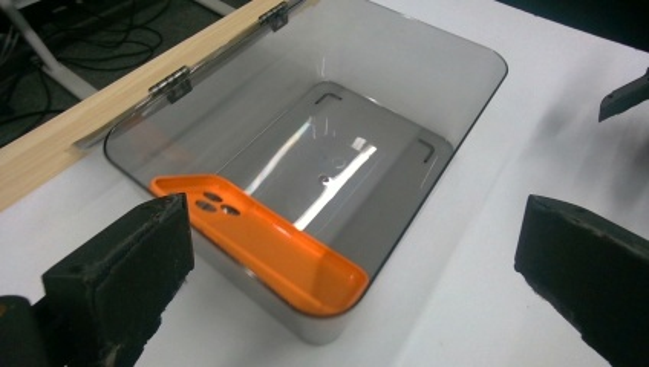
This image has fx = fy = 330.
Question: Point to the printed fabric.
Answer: The camera can't see the printed fabric from here.

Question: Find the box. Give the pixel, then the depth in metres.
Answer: column 450, row 144, 0.321 meters

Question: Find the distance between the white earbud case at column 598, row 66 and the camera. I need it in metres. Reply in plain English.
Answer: I can't answer that: there isn't a white earbud case in the photo.

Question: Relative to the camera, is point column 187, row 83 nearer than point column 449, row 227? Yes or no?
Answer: Yes.

